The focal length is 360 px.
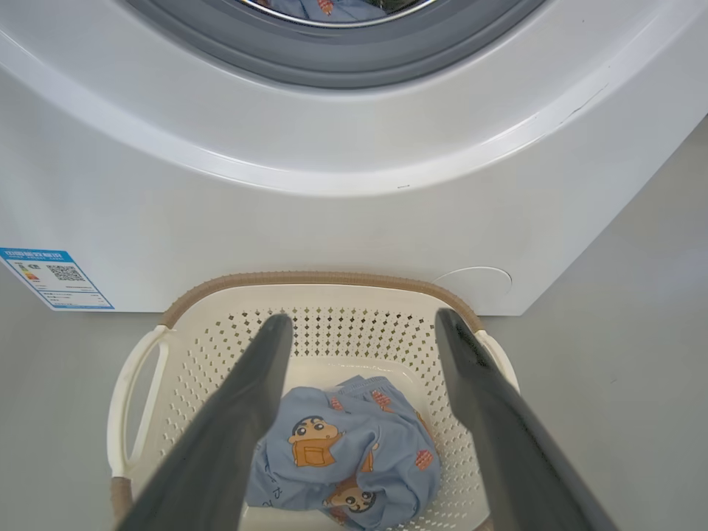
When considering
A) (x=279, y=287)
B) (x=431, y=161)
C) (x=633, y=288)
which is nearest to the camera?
(x=431, y=161)

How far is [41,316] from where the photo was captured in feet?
1.413

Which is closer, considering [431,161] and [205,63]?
[205,63]

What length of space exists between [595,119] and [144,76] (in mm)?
305

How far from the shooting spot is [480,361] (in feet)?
0.274

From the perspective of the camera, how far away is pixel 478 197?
30.7cm

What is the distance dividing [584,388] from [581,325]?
0.097m

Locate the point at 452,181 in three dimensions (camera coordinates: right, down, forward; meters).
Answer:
(0.079, -0.068, 0.291)

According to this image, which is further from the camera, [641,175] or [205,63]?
[641,175]

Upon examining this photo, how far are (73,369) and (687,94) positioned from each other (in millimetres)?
606

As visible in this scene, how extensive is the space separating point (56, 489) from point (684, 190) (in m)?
1.166

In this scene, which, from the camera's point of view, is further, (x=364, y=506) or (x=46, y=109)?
(x=364, y=506)

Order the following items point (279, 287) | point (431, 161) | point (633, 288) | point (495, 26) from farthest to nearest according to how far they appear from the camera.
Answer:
point (633, 288), point (279, 287), point (431, 161), point (495, 26)

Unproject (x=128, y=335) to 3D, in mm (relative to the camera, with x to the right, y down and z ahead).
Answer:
(-259, 81, 428)

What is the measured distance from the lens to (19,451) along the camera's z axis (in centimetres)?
34.9

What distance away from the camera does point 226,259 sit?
356 mm

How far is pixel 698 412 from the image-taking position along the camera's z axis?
45.1cm

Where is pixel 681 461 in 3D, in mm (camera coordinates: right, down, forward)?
(394, 237, 410)

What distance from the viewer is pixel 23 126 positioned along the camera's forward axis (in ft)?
0.753

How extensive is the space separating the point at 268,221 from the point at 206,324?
114 mm

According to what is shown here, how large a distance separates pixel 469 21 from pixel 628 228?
63.9 centimetres

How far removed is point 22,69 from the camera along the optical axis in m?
0.208

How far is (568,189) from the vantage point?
0.999 ft
